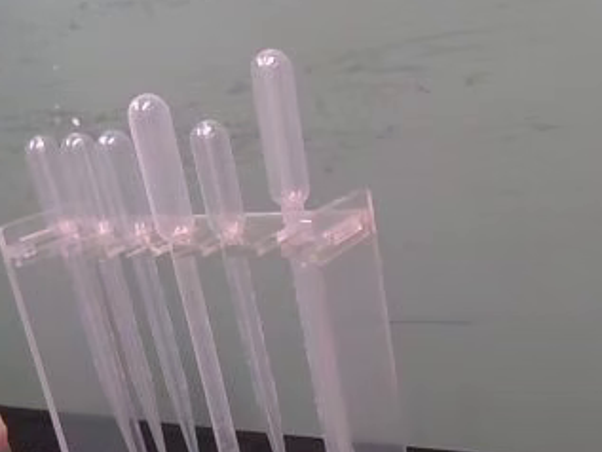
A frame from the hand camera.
Q1. Which is the far one, the point at x=54, y=94 or the point at x=107, y=397?
A1. point at x=54, y=94

Q2. Tell me how far into the scene the point at x=411, y=441 sits, measured from the camera. Answer in millimetres. No need to be exact.
A2. 755

Q3. Is the point at x=251, y=365 at less than 600 millimeters from the camera? Answer yes or no.
A3. Yes.

